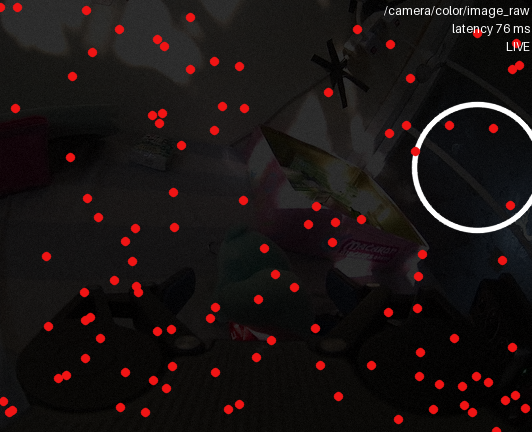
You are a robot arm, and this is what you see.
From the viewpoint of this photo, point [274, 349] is 2.4 in away.
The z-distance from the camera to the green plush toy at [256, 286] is 5.1 in.
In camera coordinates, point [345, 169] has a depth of 23.2 in.
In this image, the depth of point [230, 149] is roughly 19.4 in.
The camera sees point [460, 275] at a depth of 20.0 in.
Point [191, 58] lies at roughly 13.4 in from the camera.
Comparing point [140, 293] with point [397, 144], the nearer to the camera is point [140, 293].
